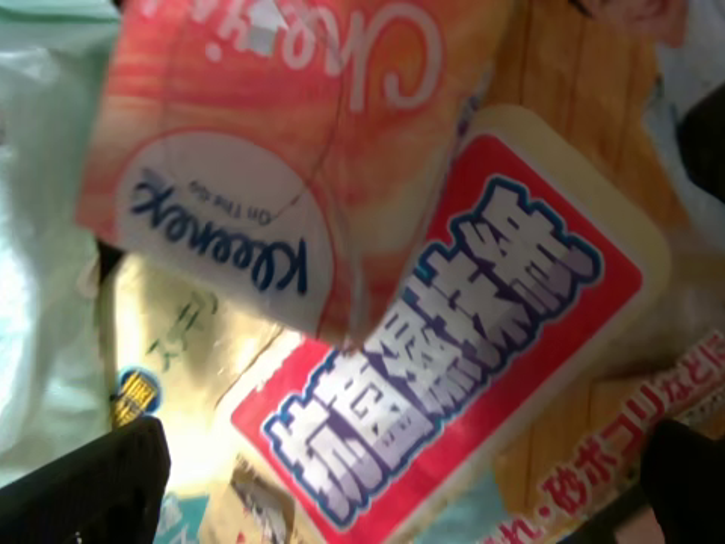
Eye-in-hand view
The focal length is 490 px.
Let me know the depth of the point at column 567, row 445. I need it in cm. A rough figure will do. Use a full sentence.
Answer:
Relative to the camera, the point at column 567, row 445 sits at a depth of 9 cm.
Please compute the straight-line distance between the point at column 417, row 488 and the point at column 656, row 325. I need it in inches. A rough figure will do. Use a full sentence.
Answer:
The straight-line distance between the point at column 417, row 488 and the point at column 656, row 325 is 2 in.
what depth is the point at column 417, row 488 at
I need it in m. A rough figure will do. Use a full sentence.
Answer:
From the lens, the point at column 417, row 488 is about 0.10 m away.
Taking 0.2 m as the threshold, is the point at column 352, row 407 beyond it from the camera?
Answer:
No
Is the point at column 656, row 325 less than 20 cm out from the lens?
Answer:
Yes
